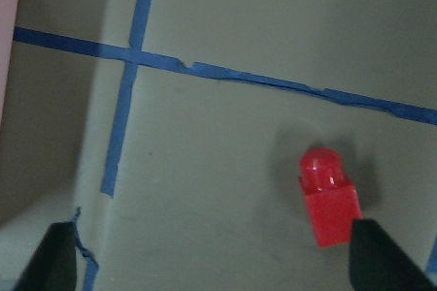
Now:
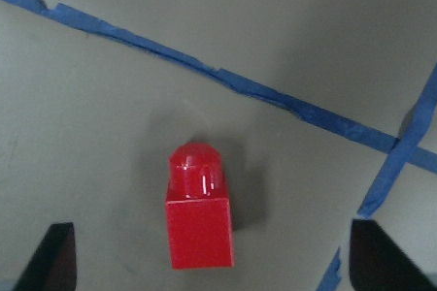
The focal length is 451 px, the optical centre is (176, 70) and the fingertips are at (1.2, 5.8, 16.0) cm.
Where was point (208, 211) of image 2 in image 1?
[339, 197]
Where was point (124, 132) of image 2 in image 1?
[257, 150]
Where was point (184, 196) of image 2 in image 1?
[317, 190]
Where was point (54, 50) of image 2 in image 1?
[195, 97]
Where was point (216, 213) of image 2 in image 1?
[346, 198]
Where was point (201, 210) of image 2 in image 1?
[334, 197]
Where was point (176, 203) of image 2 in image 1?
[313, 196]
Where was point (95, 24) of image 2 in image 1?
[224, 73]
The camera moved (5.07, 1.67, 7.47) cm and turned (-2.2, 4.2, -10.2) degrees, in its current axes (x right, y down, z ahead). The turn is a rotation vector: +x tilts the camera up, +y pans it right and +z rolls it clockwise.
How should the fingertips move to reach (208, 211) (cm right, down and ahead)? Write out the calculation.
In image 1: (339, 197)
Lens distortion: small
With the camera's turn undone = (339, 197) rotated by (2.2, -4.2, 10.2) degrees = (279, 199)
Disparity in x = 279 - 208 = 71 px
Pixels from centre = 279 - 176 = 103 px
Depth = (focal length * move right - pixels from centre * move ahead) / disparity = (451 * 5.07 - 103 * 7.47) / 71 = (2286.57 - 769.41) / 71 = 1517.16 / 71 = 21.4 cm
Right of the camera = (x - centre x) * depth / focal length = (208 - 176) * 21.4 / 451 = 1.5 cm
Down from the camera = (y - centre y) * depth / focal length = (211 - 70) * 21.4 / 451 = 6.7 cm
From the fingertips = (right, down, depth) - fingertips = (1.5, 6.7, 21.4) - (1.2, 5.8, 16.0) = (0.3, 0.9, 5.4) cm
Between the fingers? no
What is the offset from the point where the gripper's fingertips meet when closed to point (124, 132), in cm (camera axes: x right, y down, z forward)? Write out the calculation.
In image 1: (257, 150)
Lens distortion: small
With the camera's turn undone = (257, 150) rotated by (2.2, -4.2, 10.2) degrees = (209, 142)
Disparity in x = 209 - 124 = 85 px
Pixels from centre = 209 - 176 = 33 px
Depth = (focal length * move right - pixels from centre * move ahead) / disparity = (451 * 5.07 - 33 * 7.47) / 85 = (2286.57 - 246.51) / 85 = 2040.06 / 85 = 24.0 cm
Right of the camera = (x - centre x) * depth / focal length = (124 - 176) * 24.0 / 451 = -2.8 cm
Down from the camera = (y - centre y) * depth / focal length = (132 - 70) * 24.0 / 451 = 3.3 cm
From the fingertips = (right, down, depth) - fingertips = (-2.8, 3.3, 24.0) - (1.2, 5.8, 16.0) = (-4.0, -2.5, 8.0) cm
Between the fingers? no
